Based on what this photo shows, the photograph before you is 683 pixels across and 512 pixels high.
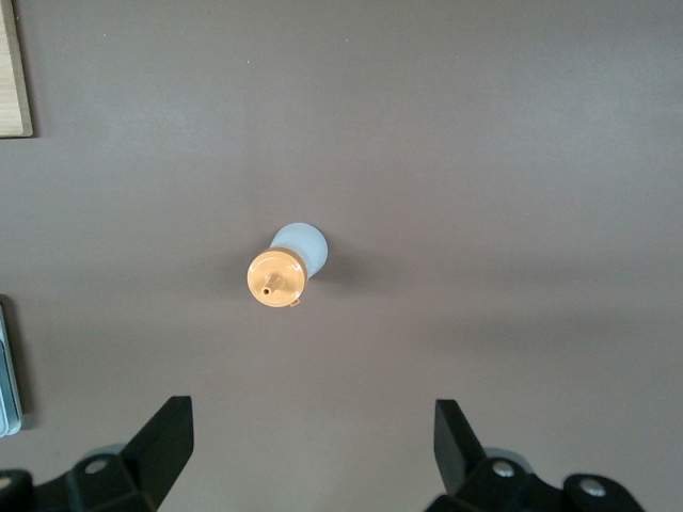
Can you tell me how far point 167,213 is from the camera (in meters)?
0.528

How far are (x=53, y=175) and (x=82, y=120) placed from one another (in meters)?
0.082

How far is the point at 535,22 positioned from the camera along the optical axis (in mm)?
468

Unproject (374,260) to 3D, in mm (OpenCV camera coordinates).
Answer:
(38, 4, 528)

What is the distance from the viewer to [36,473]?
1.999 feet

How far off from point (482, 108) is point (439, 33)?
0.100 metres

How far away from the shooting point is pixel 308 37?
1.579ft

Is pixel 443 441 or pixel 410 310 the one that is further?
pixel 410 310

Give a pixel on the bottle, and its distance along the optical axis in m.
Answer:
[285, 270], 0.371 m

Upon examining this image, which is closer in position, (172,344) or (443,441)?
(443,441)

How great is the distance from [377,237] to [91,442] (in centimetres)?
51.1

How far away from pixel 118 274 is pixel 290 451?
1.119 ft

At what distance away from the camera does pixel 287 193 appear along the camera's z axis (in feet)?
1.695

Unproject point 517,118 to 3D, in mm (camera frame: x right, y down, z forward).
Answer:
(206, -165, 489)

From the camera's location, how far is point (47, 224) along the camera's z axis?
0.537m

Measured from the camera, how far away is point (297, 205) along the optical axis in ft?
1.702

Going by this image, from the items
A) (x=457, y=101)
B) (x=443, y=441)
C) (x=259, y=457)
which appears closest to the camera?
(x=443, y=441)

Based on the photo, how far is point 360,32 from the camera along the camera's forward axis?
0.478 metres
